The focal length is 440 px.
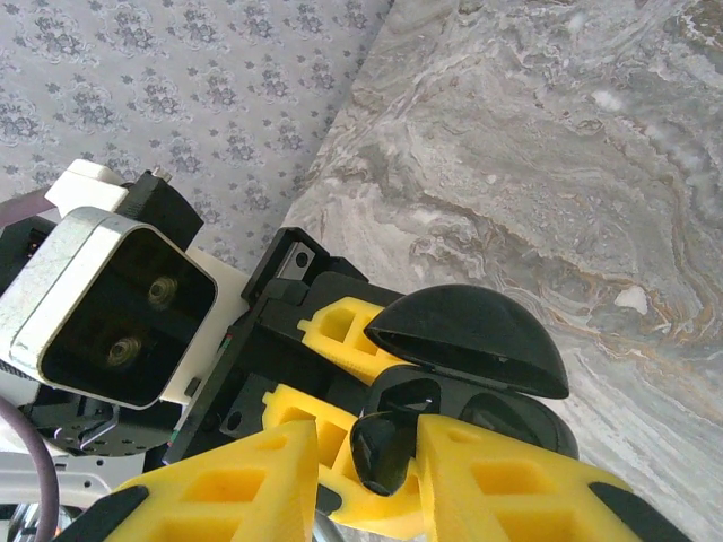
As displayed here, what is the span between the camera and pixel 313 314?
0.137 m

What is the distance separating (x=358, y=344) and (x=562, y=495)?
7.3 centimetres

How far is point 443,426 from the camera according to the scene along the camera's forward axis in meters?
0.084

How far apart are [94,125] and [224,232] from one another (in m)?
0.227

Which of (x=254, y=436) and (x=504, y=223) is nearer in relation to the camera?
(x=254, y=436)

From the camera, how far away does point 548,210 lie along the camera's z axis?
372mm

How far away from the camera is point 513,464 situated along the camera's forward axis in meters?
0.071

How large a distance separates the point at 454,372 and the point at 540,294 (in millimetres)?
276

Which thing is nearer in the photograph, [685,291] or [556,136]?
[685,291]

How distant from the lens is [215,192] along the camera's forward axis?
0.684 meters

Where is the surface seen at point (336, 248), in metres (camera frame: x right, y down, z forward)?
(-0.036, -0.028, 0.573)

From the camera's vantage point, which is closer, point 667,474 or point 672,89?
point 667,474

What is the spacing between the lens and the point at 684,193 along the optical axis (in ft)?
0.989

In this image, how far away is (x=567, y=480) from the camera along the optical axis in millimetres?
64

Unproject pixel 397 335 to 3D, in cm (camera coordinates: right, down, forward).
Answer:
(0.8, 1.6, 10.5)

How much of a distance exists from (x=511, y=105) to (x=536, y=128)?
49mm

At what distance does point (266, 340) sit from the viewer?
0.147 metres
